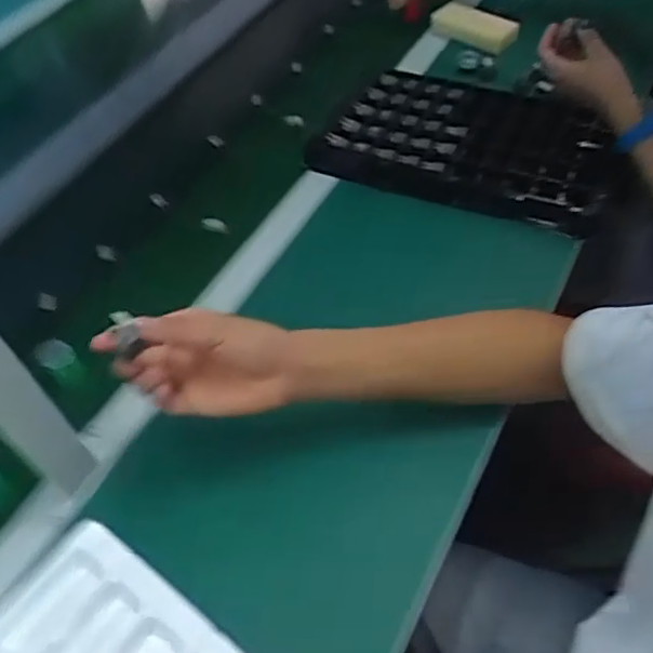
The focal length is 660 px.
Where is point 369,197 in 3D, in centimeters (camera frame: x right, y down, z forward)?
(5.0, -15.1, 76.9)

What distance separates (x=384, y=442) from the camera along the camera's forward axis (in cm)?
60.3

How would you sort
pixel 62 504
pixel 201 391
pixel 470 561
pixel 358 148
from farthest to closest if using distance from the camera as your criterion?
pixel 358 148 > pixel 470 561 > pixel 62 504 > pixel 201 391

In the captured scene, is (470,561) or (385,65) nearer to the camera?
(470,561)

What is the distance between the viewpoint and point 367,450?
0.604 meters

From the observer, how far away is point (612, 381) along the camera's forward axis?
18.61 inches

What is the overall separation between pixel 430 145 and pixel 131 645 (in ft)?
1.993

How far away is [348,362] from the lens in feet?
1.705

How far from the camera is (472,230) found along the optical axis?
2.409 feet

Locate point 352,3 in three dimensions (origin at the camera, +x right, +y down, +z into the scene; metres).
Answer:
(0.041, -0.504, 1.026)

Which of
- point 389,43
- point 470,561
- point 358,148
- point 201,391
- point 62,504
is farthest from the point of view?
point 389,43

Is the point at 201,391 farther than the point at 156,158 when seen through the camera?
No

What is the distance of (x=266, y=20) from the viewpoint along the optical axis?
1.087 m

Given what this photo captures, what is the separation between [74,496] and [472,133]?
0.596 meters

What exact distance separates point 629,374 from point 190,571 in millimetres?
406

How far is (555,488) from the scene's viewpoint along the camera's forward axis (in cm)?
77.7

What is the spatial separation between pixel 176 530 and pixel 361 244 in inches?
14.44

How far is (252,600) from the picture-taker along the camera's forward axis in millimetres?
599

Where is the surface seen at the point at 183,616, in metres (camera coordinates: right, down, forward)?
(-0.106, 0.215, 0.486)

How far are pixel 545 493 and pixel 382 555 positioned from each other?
0.266 meters

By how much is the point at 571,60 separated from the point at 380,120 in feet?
0.759

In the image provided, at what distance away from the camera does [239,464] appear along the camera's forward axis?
1.945 ft

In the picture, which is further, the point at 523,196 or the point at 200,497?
the point at 523,196
